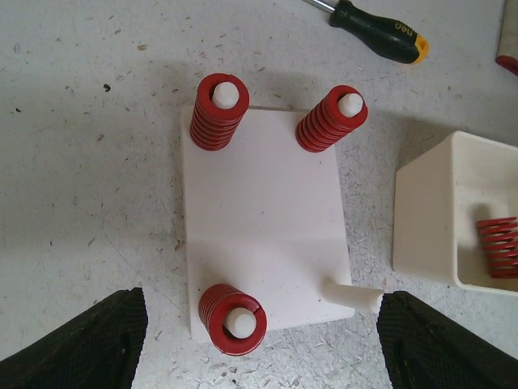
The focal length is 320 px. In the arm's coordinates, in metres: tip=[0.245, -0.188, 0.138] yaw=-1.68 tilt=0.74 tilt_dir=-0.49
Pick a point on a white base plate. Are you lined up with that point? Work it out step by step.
White base plate: pixel (265, 226)
Where the gripper would land, going straight down: (222, 294)
Offset right in the picture ≈ 0.038 m
Offset up in the picture ≈ 0.043 m
Picture right, in the arm's axes = (cos(yaw), sin(yaw)) = (cos(-1.68), sin(-1.68)) = (-0.109, -0.994)
Picture up, in the arm's axes = (-sin(yaw), cos(yaw)) = (0.994, -0.109)
Move = offset right × picture right + offset up × picture up = 0.038 × (-0.109, -0.994) + 0.043 × (0.994, -0.109) = (0.039, -0.042) m
Goal = tip + move = (0.245, -0.188) + (0.039, -0.042) = (0.284, -0.230) m
Distance to move = √(0.039² + (-0.042)²) = 0.057 m
Lined up (within 0.02 m)? 0.057 ≥ 0.02, so no
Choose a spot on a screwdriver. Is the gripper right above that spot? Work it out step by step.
Screwdriver: pixel (389, 36)
Where the gripper would land, going straight down: (222, 294)
Offset right in the picture ≈ 0.154 m
Offset up in the picture ≈ 0.219 m
Picture right, in the arm's axes = (cos(yaw), sin(yaw)) = (cos(-1.68), sin(-1.68)) = (-0.109, -0.994)
Picture up, in the arm's axes = (-sin(yaw), cos(yaw)) = (0.994, -0.109)
Move = offset right × picture right + offset up × picture up = 0.154 × (-0.109, -0.994) + 0.219 × (0.994, -0.109) = (0.201, -0.177) m
Goal = tip + move = (0.245, -0.188) + (0.201, -0.177) = (0.446, -0.365) m
Distance to move = √(0.201² + (-0.177)²) = 0.268 m
Lined up (within 0.02 m)? 0.268 ≥ 0.02, so no
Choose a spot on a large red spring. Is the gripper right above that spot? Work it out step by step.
Large red spring: pixel (214, 125)
Where the gripper would land, going straight down: (222, 294)
Offset right in the picture ≈ -0.006 m
Offset up in the picture ≈ 0.095 m
Picture right, in the arm's axes = (cos(yaw), sin(yaw)) = (cos(-1.68), sin(-1.68)) = (-0.109, -0.994)
Picture up, in the arm's axes = (-sin(yaw), cos(yaw)) = (0.994, -0.109)
Move = offset right × picture right + offset up × picture up = -0.006 × (-0.109, -0.994) + 0.095 × (0.994, -0.109) = (0.095, -0.004) m
Goal = tip + move = (0.245, -0.188) + (0.095, -0.004) = (0.340, -0.192) m
Distance to move = √(0.095² + (-0.004)²) = 0.095 m
Lined up (within 0.02 m)? 0.095 ≥ 0.02, so no
